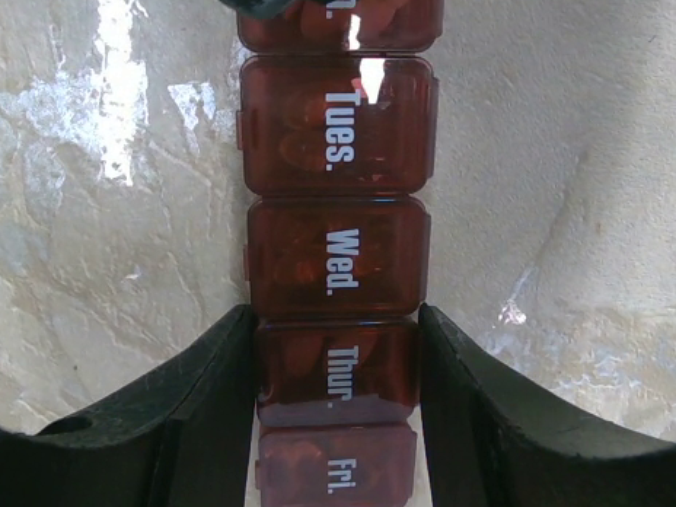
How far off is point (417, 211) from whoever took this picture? about 12.3 cm
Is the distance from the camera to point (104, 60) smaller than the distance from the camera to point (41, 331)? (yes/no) yes
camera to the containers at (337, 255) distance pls about 12.3 cm
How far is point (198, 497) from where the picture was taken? about 8.5 cm
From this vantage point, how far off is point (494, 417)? about 7.9 cm
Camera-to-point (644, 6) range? about 13.3 cm
